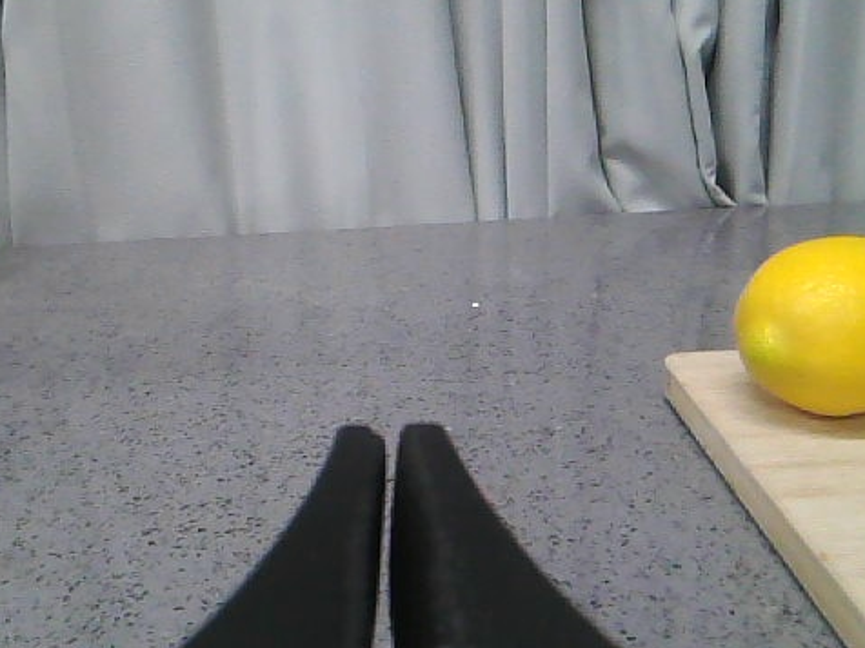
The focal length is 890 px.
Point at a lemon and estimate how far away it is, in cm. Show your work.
Pixel: (845, 320)
Opposite edges: (845, 236), (845, 414)
Size in pixels = 414 − 236 = 178 px
Physical size ≈ 6.5 cm
Depth = focal length × physical size ÷ size in pixels = 890 × 6.5 ÷ 178 = 32.5 cm
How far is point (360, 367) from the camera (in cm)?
44.8
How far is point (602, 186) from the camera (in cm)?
72.2
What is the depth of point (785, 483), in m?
0.292
